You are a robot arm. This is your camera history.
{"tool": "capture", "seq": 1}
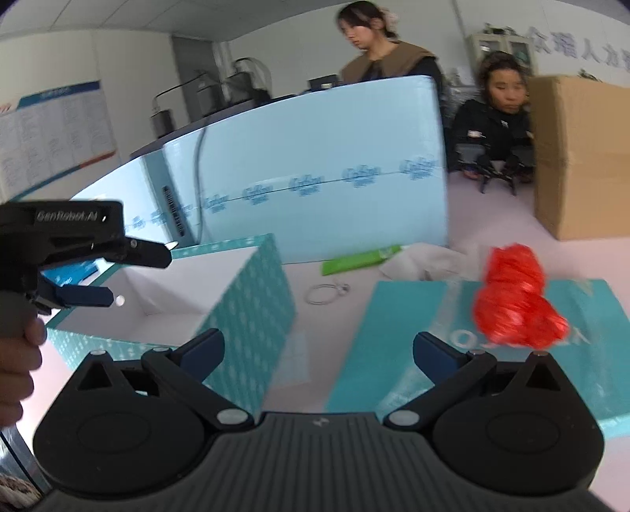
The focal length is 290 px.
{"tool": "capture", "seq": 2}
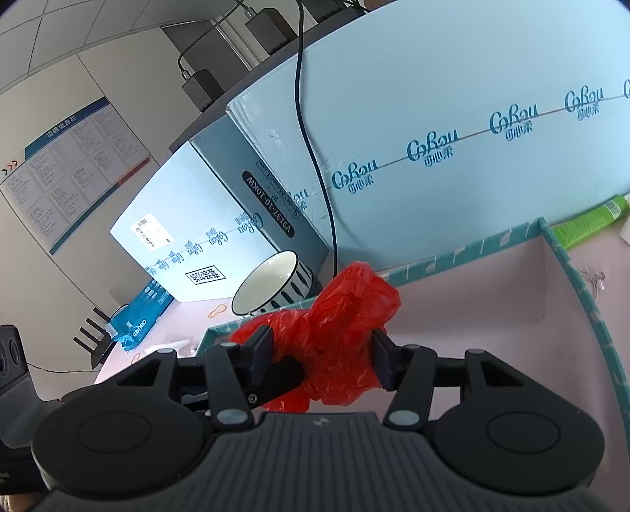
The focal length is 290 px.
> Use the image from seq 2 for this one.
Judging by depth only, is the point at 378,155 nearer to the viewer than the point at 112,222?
yes
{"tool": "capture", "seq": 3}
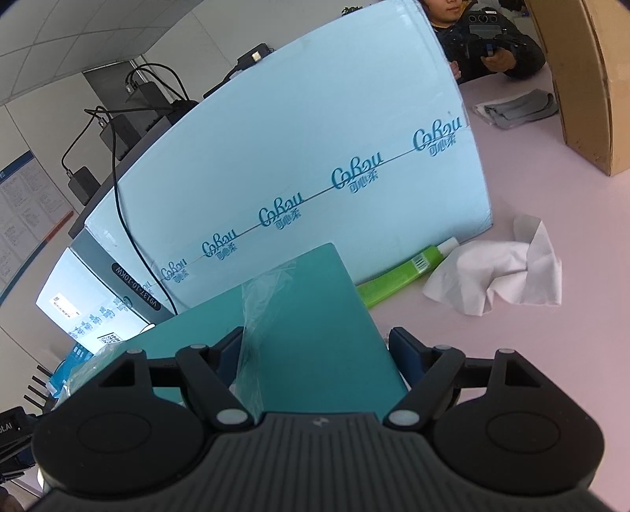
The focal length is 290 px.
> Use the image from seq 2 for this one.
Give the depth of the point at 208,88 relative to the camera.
384 millimeters
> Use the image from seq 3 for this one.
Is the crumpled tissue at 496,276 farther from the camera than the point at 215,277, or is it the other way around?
the point at 215,277
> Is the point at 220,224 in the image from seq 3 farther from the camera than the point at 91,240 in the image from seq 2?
no
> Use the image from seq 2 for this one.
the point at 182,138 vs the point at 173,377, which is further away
the point at 182,138
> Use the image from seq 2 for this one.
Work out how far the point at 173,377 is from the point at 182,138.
499 millimeters
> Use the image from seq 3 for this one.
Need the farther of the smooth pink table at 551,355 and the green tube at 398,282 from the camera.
the green tube
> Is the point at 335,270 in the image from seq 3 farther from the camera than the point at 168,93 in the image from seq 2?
no
